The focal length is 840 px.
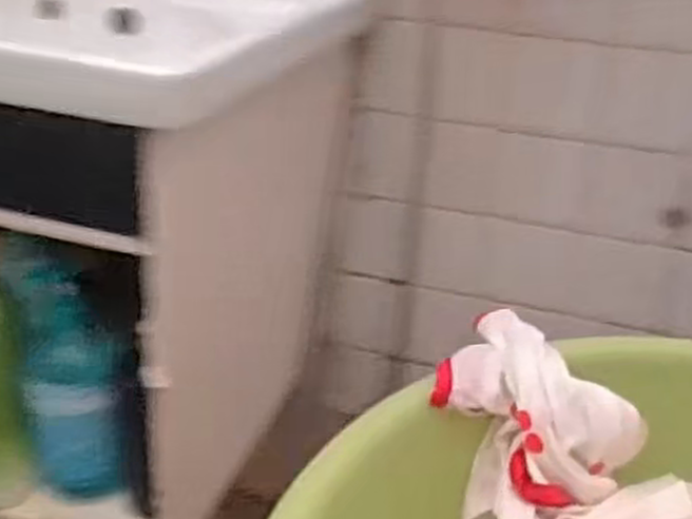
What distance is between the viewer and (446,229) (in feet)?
3.27

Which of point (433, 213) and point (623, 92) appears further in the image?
point (433, 213)

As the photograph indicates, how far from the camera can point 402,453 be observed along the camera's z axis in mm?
499

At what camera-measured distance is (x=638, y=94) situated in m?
0.90

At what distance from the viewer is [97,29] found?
2.887ft

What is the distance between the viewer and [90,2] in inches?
35.33

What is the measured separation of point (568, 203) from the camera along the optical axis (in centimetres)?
96.7

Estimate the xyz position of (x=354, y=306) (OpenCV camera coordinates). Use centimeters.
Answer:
(1.2, 5.6, 103.7)

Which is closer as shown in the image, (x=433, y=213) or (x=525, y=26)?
(x=525, y=26)

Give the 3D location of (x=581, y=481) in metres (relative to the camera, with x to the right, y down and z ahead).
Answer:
(0.132, 0.123, 0.474)

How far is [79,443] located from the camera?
0.77 m

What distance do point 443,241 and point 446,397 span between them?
516 millimetres

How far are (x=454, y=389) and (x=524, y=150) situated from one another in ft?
1.70

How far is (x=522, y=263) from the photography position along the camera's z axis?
100.1 cm

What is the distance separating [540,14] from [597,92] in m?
0.11

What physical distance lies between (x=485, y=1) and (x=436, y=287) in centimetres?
34.0

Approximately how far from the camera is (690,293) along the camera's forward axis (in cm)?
94.5

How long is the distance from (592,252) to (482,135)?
0.19 meters

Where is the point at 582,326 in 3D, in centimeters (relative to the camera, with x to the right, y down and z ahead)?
(28.6, 7.9, 100.7)

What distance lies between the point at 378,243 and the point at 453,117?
177 millimetres
